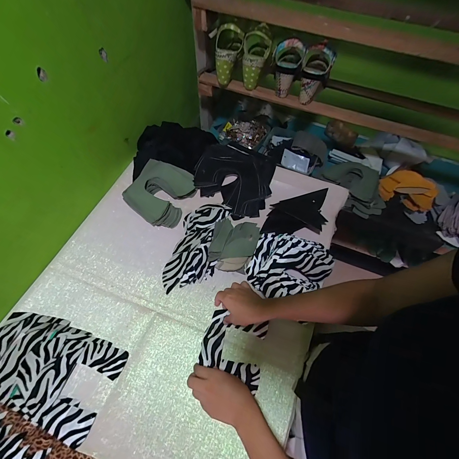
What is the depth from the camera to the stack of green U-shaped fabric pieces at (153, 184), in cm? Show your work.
Edges: (175, 166), (145, 220)
Actual span across the view ≈ 16.5 cm
Span in pixels = sqrt((175 - 145)^2 + (220 - 166)^2) = 62 px
Focal length ≈ 240 px
Distance = focal length * actual span / span in pixels = 240 * 16.5 / 62 = 63.9 cm
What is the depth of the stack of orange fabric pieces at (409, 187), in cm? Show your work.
Edges: (380, 179), (435, 198)
Actual span across the view ≈ 20.2 cm
Span in pixels = sqrt((435 - 380)^2 + (198 - 179)^2) = 58 px
Distance = focal length * actual span / span in pixels = 240 * 20.2 / 58 = 83.6 cm
